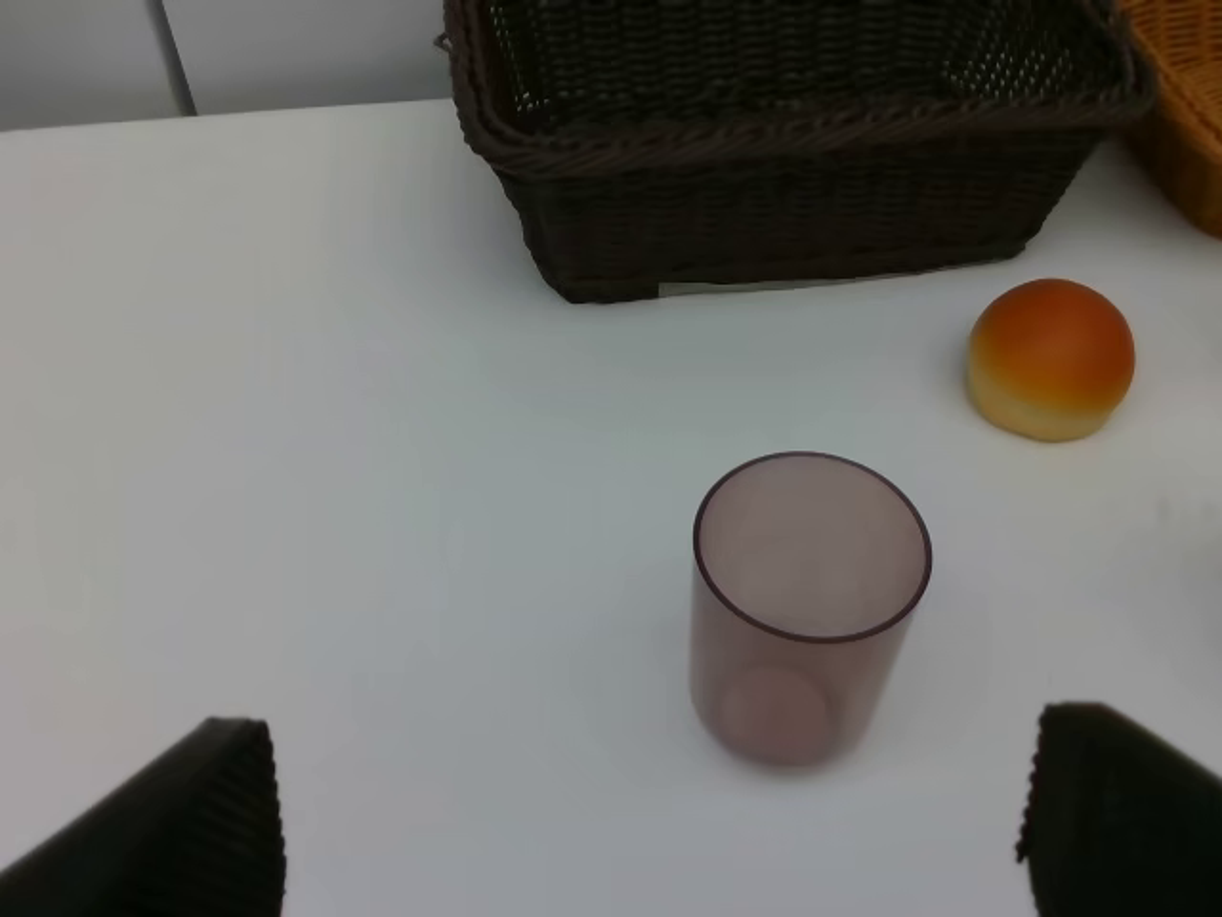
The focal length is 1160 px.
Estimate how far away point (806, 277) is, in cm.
54.0
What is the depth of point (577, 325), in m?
0.531
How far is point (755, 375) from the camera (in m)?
0.510
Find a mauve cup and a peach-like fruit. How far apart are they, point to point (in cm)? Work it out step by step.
Mauve cup: pixel (806, 608), depth ≈ 39.7 cm
Peach-like fruit: pixel (1049, 358), depth ≈ 45.8 cm
Offset in the image plane ≈ 13.8 cm
Depth offset = 45.8 − 39.7 = 6.1 cm
Total distance = √(offset in the image plane² + depth offset²) = √(13.8² + 6.1²) = 15.1 cm
